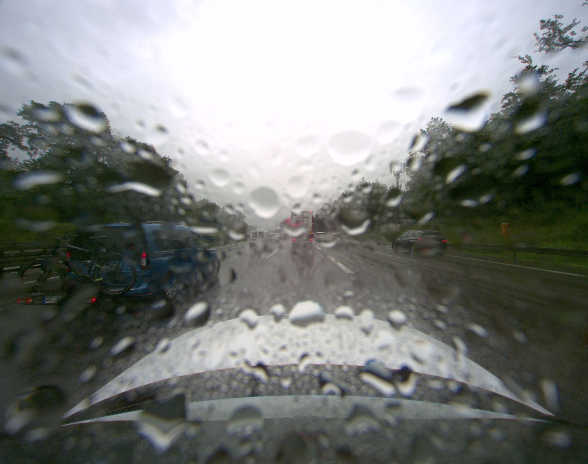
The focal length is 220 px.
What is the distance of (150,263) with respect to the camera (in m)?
3.90

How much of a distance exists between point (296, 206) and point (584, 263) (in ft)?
66.9

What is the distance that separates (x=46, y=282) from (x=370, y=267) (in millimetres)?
9176

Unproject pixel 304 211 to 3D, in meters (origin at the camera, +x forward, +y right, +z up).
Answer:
(25.14, 0.71, 2.17)

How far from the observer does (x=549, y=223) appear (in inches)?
584

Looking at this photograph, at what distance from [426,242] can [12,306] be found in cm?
1460

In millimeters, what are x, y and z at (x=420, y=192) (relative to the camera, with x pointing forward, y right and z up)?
(38307, 21321, 6510)

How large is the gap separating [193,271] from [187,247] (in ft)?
2.33

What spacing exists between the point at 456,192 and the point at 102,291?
3084 centimetres

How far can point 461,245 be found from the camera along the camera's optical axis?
52.5 ft

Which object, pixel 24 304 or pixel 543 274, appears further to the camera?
pixel 543 274

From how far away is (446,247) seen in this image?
474 inches

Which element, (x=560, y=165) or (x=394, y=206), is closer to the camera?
(x=560, y=165)

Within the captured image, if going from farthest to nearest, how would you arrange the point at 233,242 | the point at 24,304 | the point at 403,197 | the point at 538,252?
the point at 403,197 > the point at 233,242 > the point at 538,252 > the point at 24,304

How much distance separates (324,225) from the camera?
81.6 feet

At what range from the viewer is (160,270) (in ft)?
14.4

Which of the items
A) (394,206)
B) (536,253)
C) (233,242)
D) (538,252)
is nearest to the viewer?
(538,252)

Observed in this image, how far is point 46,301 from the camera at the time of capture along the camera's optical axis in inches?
127

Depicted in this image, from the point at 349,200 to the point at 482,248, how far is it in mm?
62226

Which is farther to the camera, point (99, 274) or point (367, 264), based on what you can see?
point (367, 264)

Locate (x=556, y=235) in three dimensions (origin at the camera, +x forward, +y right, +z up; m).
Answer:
(12.80, 15.04, -0.27)

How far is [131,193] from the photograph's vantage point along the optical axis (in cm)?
5549

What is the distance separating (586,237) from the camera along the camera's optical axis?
37.0ft
